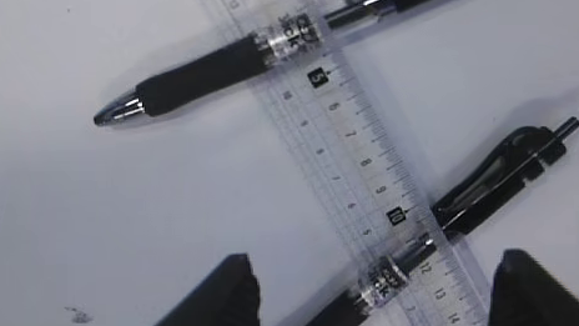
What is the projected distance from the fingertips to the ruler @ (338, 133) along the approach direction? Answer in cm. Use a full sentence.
Along where the gripper points, the separation between its tips and the ruler @ (338, 133) is 7.1 centimeters.
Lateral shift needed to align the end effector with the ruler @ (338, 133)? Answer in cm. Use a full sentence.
The TCP must translate sideways to align with the ruler @ (338, 133), by 0.9 centimeters left.
